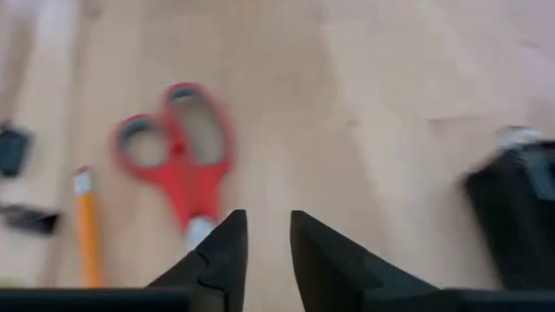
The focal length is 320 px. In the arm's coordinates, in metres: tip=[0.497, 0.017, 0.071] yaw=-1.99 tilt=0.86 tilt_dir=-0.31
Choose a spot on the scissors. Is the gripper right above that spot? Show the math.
Scissors: at (177, 157)
Going straight down, the gripper lands at: (273, 266)
Gap right in the picture ≈ -0.055 m
Gap up in the picture ≈ 0.065 m
Picture right, in the arm's axes = (cos(yaw), sin(yaw)) = (cos(-1.99), sin(-1.99)) = (-0.407, -0.913)
Picture up, in the arm's axes = (-sin(yaw), cos(yaw)) = (0.913, -0.407)
Move = gap right × picture right + gap up × picture up = -0.055 × (-0.407, -0.913) + 0.065 × (0.913, -0.407) = (0.082, 0.024) m
Goal = tip + move = (0.497, 0.017) + (0.082, 0.024) = (0.579, 0.041) m
Length of the move = √(0.082² + 0.024²) = 0.085 m
Lined up (within 0.02 m)? 0.085 ≥ 0.02, so no
